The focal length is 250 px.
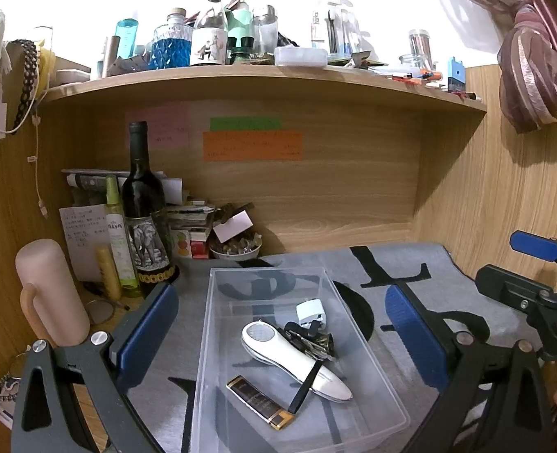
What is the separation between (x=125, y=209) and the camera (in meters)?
0.317

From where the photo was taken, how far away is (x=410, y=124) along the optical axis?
52.4 centimetres

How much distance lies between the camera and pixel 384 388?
0.559ft

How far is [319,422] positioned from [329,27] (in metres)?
0.633

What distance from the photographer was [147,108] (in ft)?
1.412

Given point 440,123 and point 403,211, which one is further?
point 403,211

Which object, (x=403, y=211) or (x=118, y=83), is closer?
(x=118, y=83)

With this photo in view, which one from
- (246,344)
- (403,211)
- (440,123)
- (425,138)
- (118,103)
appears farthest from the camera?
(403,211)

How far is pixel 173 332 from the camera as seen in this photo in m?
0.313

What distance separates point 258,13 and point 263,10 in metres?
0.011

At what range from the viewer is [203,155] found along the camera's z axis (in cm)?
49.1

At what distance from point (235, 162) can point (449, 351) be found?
1.643 ft

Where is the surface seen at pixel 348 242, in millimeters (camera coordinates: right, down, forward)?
(173, 41, 613)

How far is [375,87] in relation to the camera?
28.8 centimetres

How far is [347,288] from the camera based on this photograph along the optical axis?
1.403 ft

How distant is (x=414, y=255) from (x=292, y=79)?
446 mm

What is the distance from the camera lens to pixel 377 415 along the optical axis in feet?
0.565

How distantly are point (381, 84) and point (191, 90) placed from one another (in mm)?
285

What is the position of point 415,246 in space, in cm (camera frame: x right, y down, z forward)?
(32.1, 5.0, 53.0)

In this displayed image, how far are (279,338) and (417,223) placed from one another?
50.7 cm

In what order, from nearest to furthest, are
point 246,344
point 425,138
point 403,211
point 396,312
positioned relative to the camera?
point 396,312
point 246,344
point 425,138
point 403,211

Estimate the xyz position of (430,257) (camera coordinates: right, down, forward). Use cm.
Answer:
(34.0, 7.4, 49.0)

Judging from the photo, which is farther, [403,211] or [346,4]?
[403,211]
